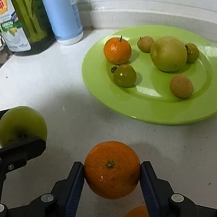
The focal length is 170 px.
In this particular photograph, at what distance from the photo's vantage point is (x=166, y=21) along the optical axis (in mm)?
288

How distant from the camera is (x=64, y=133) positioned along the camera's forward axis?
0.191 m

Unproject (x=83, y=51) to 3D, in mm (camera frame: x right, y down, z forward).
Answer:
(-46, -106, 299)

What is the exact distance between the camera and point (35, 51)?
1.053ft

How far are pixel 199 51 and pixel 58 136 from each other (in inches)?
9.66

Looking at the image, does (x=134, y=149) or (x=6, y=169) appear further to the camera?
(x=134, y=149)

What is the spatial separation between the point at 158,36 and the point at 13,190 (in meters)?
0.320

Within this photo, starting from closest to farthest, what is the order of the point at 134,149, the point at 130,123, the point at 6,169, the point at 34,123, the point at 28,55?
the point at 6,169
the point at 34,123
the point at 134,149
the point at 130,123
the point at 28,55

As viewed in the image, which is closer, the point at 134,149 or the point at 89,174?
the point at 89,174

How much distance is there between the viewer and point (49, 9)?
0.257 metres

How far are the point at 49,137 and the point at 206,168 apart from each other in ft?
0.577

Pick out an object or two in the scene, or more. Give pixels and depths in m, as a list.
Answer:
- white countertop [32,84]: 0.262 m
- mandarin [112,169]: 0.101 m
- dish soap bottle [14,4]: 0.232 m

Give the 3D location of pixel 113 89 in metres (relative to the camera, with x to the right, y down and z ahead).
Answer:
(0.005, -0.023, 0.204)

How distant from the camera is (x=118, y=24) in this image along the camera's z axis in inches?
13.08

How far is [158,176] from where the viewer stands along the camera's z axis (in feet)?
0.474

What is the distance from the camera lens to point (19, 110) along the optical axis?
131 millimetres

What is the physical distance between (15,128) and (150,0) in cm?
31.6

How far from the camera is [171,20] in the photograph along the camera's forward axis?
0.282 meters
